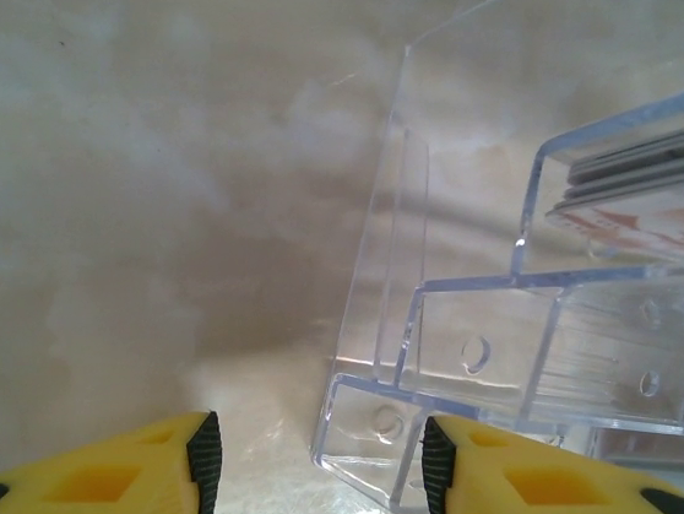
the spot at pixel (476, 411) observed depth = 13.3 centimeters.
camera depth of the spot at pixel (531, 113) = 13.6 centimeters.
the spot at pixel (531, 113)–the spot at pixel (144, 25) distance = 10.1 centimeters.
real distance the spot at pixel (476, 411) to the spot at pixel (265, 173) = 8.6 centimeters.
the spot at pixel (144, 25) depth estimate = 8.8 centimeters.
